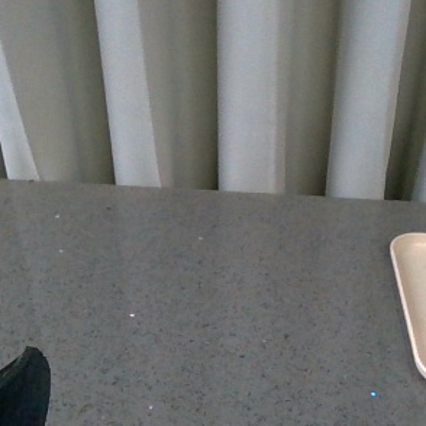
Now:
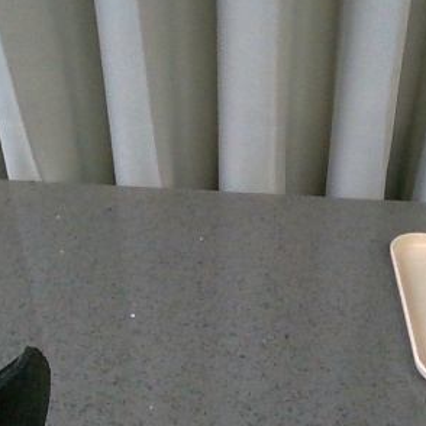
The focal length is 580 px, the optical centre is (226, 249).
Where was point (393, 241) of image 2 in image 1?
[393, 241]
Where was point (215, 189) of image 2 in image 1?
[214, 188]
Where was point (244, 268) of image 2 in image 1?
[243, 268]
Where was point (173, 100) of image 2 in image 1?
[172, 100]
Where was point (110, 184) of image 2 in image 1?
[110, 184]
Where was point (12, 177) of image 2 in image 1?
[11, 176]
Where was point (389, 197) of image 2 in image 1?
[388, 197]
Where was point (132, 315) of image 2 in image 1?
[131, 314]
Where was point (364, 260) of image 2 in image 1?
[364, 260]
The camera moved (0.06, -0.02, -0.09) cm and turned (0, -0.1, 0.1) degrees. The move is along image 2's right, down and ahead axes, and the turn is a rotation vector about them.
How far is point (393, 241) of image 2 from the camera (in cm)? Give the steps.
Same point in image 1: (393, 241)
Lens distortion: small
With the camera's turn undone = (393, 241) rotated by (0, 0.1, -0.1) degrees = (394, 241)
Parallax in x = 394 − 393 = 1 px, too small to triangulate
Depth by eye ≈ 58.9 cm
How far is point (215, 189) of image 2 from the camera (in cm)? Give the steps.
Same point in image 1: (214, 188)
Lens distortion: small
With the camera's turn undone = (214, 188) rotated by (0, 0.1, -0.1) degrees = (215, 188)
Parallax in y = 188 − 189 = -1 px, too small to triangulate
Depth by eye ≈ 74.5 cm
